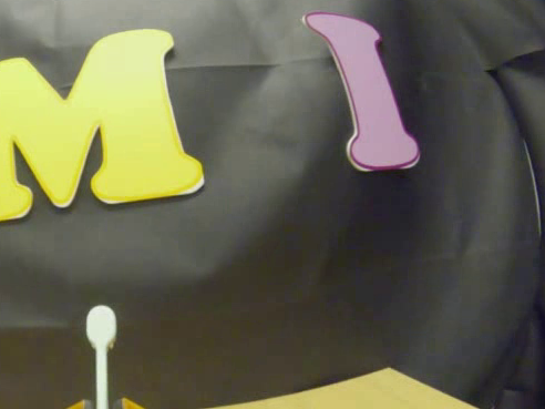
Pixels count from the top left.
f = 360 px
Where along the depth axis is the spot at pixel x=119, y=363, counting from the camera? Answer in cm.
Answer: 42 cm
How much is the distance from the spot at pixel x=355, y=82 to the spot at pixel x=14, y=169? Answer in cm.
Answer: 55 cm
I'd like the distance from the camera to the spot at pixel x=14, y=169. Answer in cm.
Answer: 42 cm
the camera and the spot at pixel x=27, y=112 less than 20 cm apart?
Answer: no
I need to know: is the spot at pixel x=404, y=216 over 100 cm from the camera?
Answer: no
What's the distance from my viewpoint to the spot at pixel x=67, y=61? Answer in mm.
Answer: 475 mm
